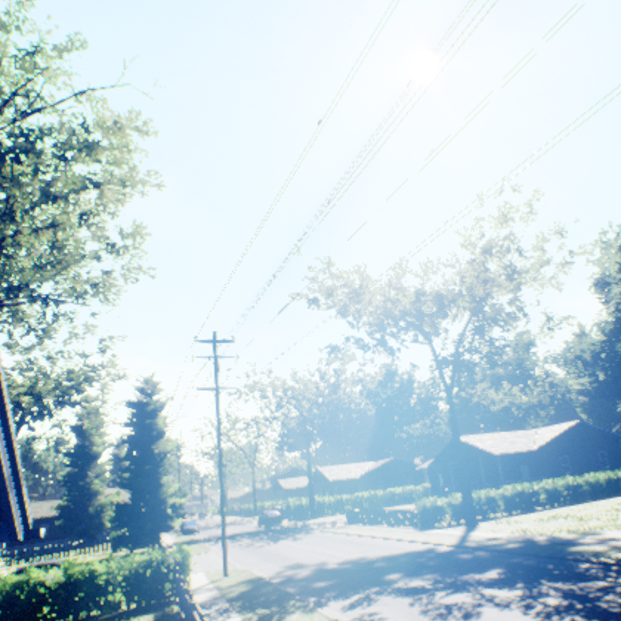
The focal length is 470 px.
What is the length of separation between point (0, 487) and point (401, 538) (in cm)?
2458

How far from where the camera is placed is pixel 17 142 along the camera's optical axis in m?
25.3

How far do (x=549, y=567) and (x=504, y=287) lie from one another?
18.0m

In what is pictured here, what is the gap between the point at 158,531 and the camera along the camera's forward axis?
42.0 meters

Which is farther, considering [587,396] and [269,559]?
[587,396]

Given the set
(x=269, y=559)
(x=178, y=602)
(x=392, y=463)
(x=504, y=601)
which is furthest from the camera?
(x=392, y=463)

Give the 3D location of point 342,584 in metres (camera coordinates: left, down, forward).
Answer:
(-1.20, 9.98, 16.33)

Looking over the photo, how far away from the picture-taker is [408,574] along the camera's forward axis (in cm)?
1640

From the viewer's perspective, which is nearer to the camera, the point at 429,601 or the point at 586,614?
the point at 586,614

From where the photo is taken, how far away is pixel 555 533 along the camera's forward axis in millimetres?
20960

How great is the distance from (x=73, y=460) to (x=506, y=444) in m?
58.2

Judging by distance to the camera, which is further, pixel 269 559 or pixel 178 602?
pixel 269 559

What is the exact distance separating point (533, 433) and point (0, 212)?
46097 millimetres

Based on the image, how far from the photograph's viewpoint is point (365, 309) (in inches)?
1592

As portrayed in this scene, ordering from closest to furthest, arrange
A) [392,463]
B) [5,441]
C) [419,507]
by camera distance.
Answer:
1. [5,441]
2. [419,507]
3. [392,463]

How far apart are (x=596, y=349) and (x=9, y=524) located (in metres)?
48.6

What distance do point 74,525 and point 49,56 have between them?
6101 centimetres

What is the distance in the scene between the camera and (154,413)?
151 feet

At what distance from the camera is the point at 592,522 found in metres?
22.5

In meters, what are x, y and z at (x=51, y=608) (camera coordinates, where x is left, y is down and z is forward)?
(9.07, 10.58, 16.76)

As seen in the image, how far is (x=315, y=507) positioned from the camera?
5769 centimetres

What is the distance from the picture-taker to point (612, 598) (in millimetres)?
10310

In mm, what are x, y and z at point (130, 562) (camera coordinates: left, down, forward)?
(6747, 9662, 17941)
